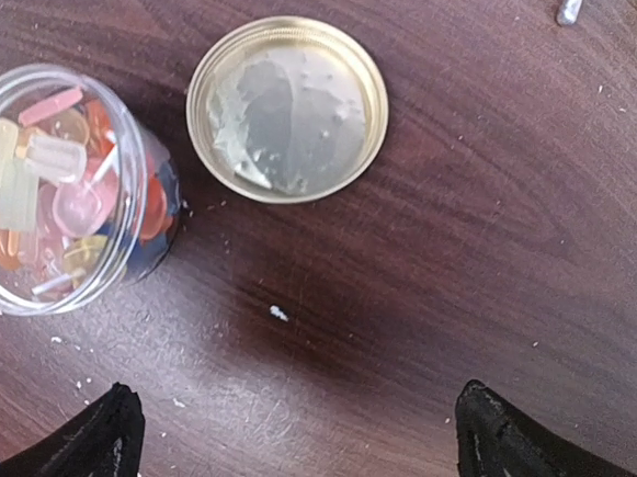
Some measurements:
Q: Check: the metal scoop lies to the left of the end effector? (yes/no)
A: No.
Q: remaining TCP advance to the metal scoop? Reply in plain English.
A: 13.3 cm ahead.
Q: Point the gripper at the metal scoop: going by the camera picture, up or down? Reply in plain English.
A: Needs to go up.
